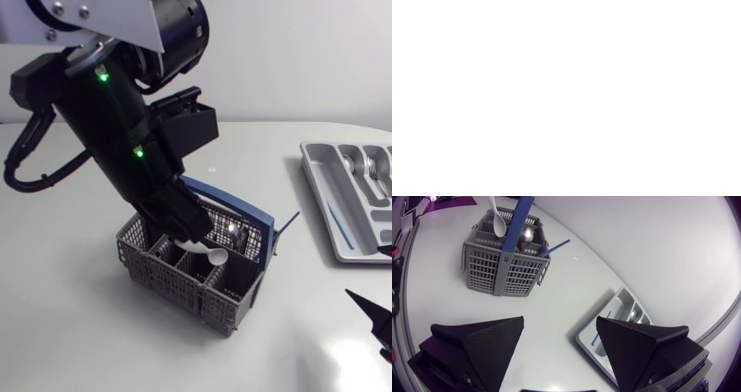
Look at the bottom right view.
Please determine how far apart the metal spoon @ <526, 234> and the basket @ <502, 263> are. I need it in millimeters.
78mm
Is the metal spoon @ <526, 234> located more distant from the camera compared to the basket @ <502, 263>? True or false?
true
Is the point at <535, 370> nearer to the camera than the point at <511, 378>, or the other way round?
the point at <511, 378>
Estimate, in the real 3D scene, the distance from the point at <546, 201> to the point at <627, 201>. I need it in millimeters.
628mm
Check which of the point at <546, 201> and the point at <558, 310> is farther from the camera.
the point at <546, 201>
